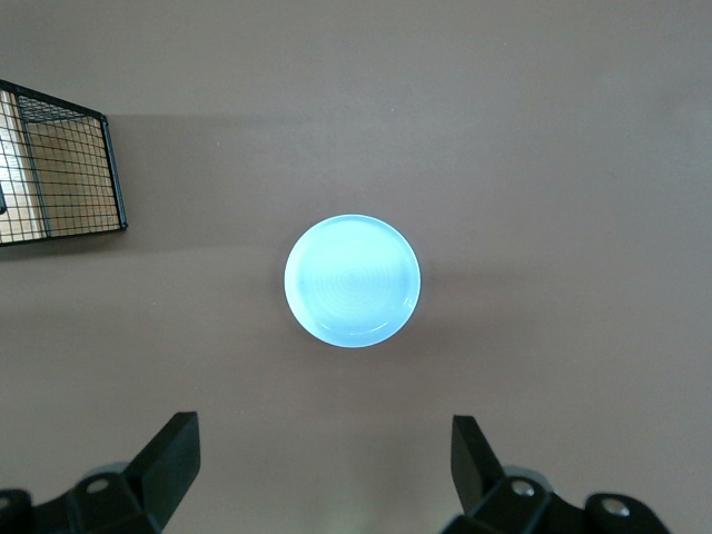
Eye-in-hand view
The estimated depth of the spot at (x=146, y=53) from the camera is 56.1 cm.
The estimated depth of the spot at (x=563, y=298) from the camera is 59.9 cm.
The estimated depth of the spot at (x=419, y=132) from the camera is 56.8 cm.
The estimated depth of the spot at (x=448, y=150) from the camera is 57.1 cm.
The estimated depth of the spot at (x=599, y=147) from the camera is 56.4 cm.
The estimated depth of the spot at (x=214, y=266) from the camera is 60.7 cm.
